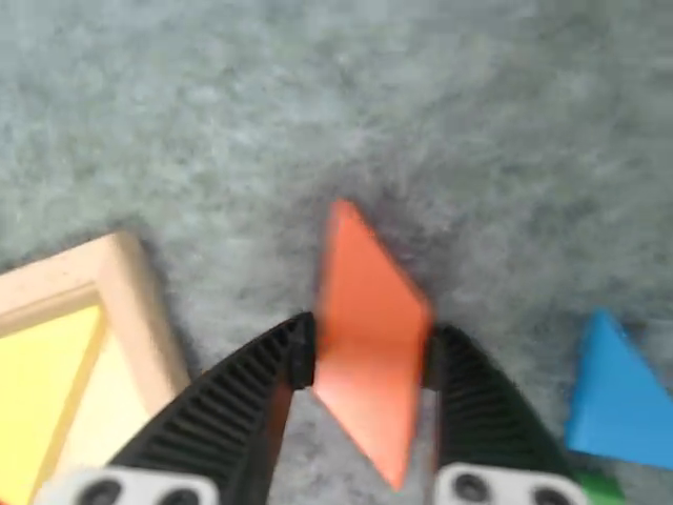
The light blue triangle at (x=615, y=406) sits 10.9 centimeters from the camera.
From the lens, the orange parallelogram at (x=366, y=369) is about 11.8 centimeters away.
The surface at (x=271, y=433) has a depth from the camera of 9.7 centimeters.
From where the picture was taken, the surface at (x=576, y=303) is about 11.4 centimeters away.
In the real scene, the light blue triangle at (x=615, y=406) and the orange parallelogram at (x=366, y=369) are separated by 5.8 centimeters, point to point.
Seen from the camera, of the surface at (x=456, y=448) and the surface at (x=516, y=340) the further one is the surface at (x=516, y=340).
